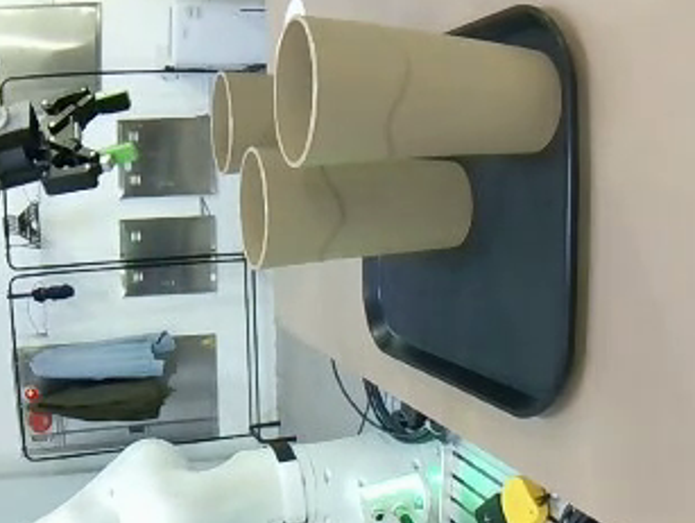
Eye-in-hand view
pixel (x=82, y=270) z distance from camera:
4132 mm
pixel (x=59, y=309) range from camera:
4076 mm
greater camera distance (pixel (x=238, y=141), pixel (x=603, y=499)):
Pixel (x=238, y=141)
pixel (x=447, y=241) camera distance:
604 mm
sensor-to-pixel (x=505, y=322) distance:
557 mm
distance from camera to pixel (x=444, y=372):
631 mm
